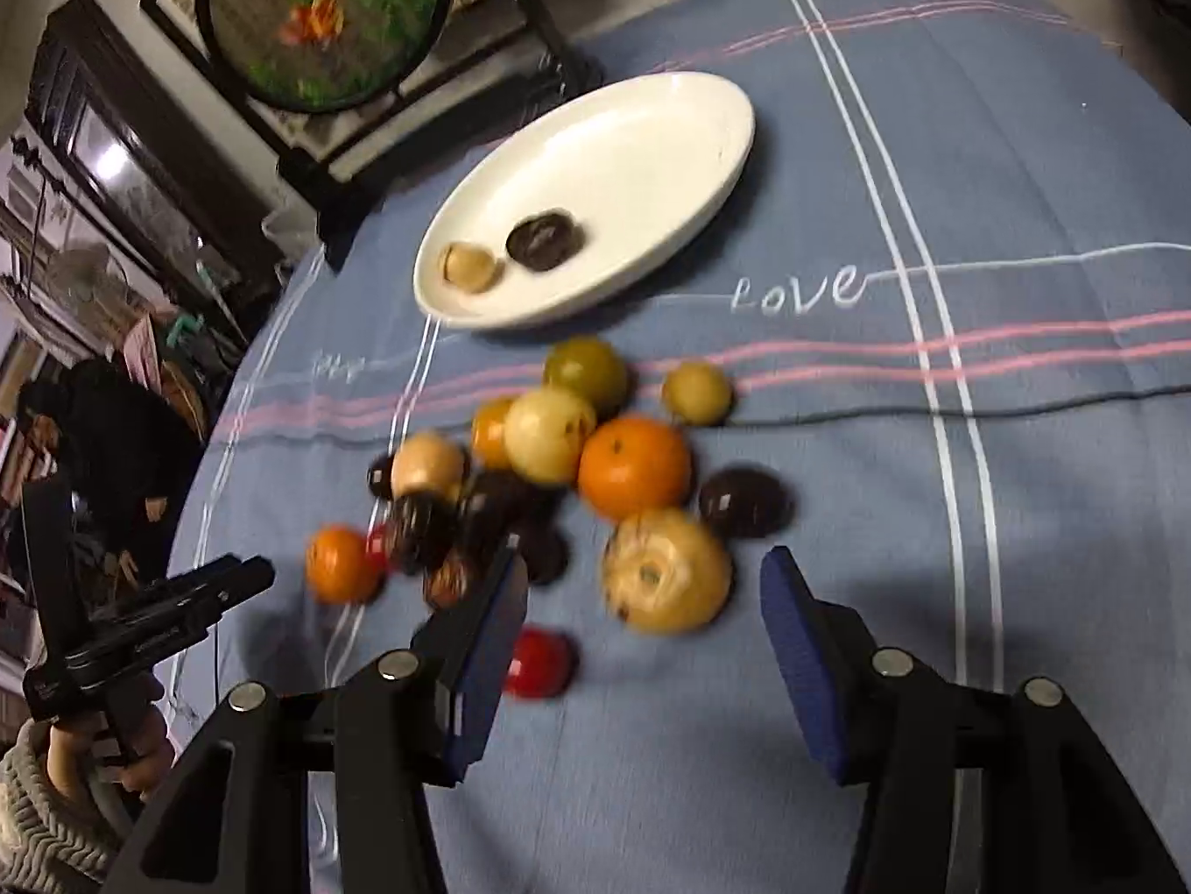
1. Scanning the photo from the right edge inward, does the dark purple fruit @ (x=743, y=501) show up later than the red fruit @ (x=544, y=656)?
no
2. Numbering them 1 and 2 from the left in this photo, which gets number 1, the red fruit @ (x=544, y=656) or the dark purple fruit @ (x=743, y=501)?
the red fruit
